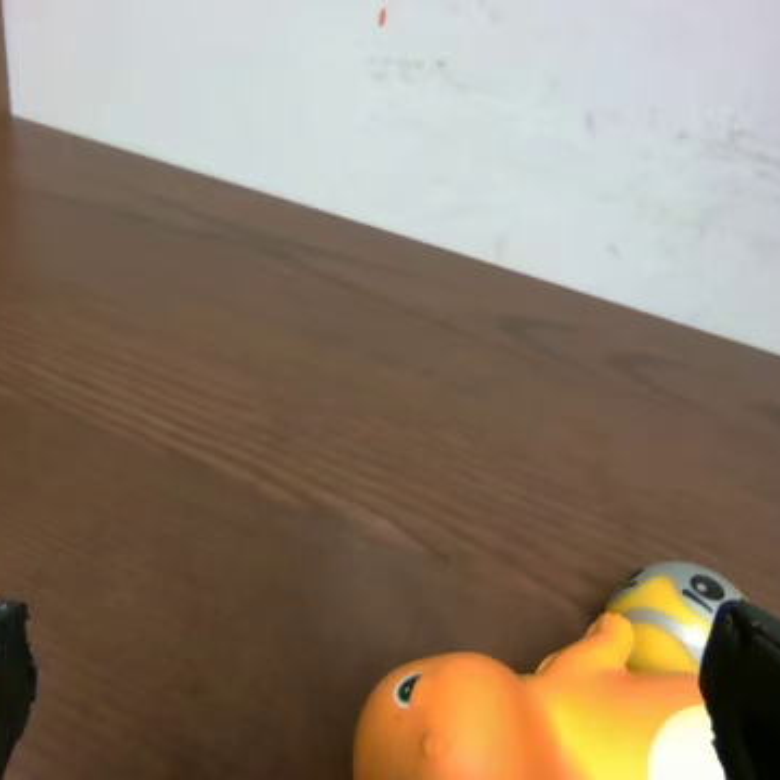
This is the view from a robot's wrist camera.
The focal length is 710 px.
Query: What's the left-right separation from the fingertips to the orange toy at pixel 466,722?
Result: 0.031 m to the right
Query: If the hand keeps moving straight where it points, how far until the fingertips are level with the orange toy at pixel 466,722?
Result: approximately 0.065 m
